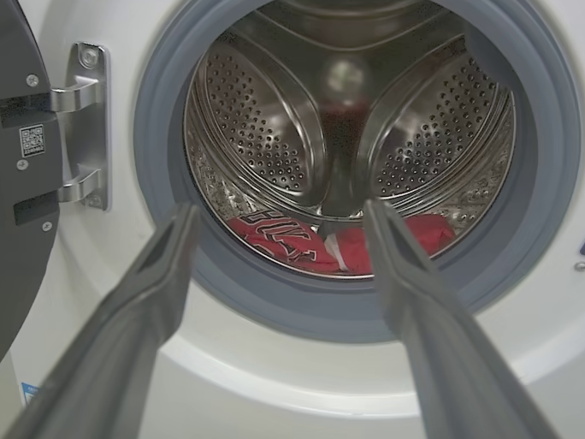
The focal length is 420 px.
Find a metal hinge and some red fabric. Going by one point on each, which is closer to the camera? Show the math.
Metal hinge: at (81, 98), depth ≈ 31.2 cm
Red fabric: at (271, 231), depth ≈ 56.8 cm
Depths: 31.2 < 56.8
Answer: metal hinge
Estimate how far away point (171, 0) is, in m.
0.295
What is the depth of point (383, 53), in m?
0.650
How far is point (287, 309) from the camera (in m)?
0.408
